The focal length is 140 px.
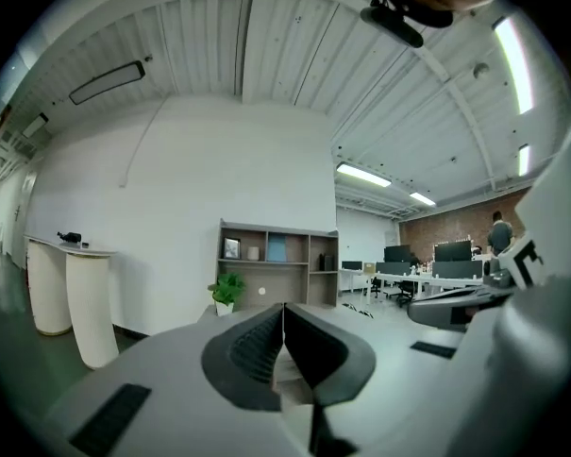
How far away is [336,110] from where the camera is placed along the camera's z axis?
148.6 cm

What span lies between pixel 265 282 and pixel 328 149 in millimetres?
1463

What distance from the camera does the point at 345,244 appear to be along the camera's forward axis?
4.12 m

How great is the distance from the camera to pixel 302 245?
1.10 metres

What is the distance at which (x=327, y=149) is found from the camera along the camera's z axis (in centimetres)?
139.8

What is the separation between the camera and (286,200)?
1.16 metres

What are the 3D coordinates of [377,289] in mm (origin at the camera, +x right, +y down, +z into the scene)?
(2606, 1705, 3447)

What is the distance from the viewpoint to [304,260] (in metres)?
1.05

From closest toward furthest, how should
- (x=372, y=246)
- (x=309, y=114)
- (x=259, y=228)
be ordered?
(x=259, y=228)
(x=309, y=114)
(x=372, y=246)

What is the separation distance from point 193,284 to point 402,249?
10.600 ft

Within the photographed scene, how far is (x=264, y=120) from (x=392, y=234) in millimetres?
5738

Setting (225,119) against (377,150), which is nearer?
(225,119)

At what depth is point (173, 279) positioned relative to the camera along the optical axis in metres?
0.83

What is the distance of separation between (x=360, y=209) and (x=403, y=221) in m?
2.14

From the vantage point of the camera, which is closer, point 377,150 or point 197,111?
point 197,111

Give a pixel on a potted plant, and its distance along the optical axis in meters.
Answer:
(226,291), 0.713 meters

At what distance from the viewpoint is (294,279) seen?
1064 millimetres

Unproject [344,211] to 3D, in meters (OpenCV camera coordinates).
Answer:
(1.885, -0.529, 4.314)
